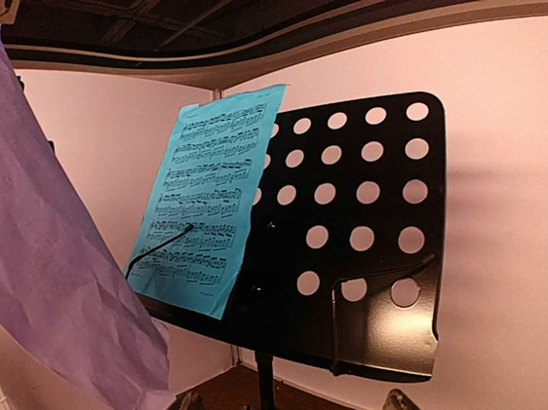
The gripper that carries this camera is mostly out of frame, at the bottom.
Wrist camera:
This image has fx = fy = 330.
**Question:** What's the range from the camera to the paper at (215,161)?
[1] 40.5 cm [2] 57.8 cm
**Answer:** 1

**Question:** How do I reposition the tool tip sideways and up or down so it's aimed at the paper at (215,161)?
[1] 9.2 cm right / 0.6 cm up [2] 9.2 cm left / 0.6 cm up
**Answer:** 2

